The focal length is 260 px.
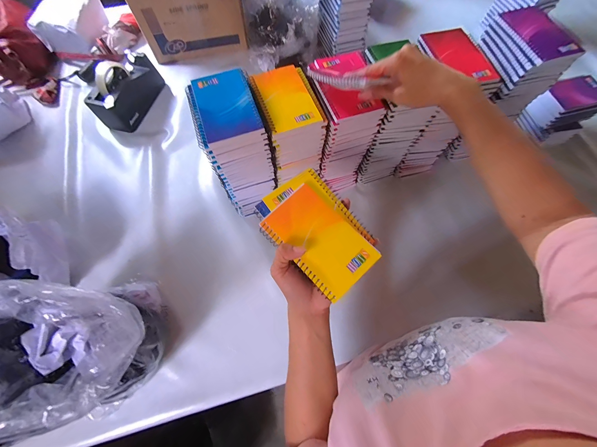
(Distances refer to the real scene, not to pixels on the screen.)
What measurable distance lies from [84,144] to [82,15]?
38.5cm

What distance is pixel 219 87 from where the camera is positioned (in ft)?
1.28

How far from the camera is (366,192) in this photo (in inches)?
24.28

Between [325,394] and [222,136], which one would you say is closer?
[325,394]

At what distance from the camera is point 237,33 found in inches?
29.00

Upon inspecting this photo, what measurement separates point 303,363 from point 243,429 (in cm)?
81.3

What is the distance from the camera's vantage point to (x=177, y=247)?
0.56 metres

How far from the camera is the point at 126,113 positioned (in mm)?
646

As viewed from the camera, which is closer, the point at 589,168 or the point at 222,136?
the point at 222,136

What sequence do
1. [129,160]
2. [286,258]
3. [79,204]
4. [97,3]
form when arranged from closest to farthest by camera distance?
[286,258] < [79,204] < [129,160] < [97,3]

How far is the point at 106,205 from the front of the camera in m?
0.59

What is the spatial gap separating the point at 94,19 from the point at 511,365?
3.815 ft

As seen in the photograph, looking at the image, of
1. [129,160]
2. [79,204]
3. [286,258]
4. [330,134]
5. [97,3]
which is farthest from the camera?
[97,3]

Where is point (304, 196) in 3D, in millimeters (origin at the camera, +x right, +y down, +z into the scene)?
(8, -35, 331)

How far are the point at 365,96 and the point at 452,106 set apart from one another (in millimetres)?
113

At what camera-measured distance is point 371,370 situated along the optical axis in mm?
275

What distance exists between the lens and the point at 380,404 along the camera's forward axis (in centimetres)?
23.1

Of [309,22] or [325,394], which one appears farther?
[309,22]

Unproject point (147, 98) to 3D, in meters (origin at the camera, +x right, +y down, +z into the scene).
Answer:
(-0.407, -0.338, 0.687)

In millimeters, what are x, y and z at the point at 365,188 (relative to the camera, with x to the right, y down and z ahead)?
(161, -84, 617)

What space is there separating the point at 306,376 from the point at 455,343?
0.17 m

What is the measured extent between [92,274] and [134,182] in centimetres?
22.6

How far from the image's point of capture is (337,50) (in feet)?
2.25
